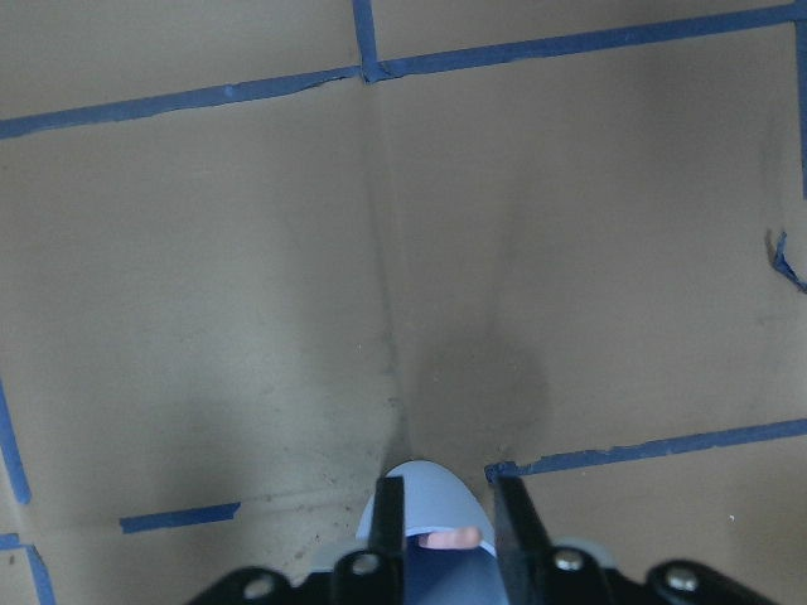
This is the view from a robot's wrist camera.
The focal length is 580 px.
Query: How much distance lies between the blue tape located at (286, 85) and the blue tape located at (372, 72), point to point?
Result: Around 4.8 centimetres
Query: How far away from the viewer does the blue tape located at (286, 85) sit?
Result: Around 32.2 centimetres
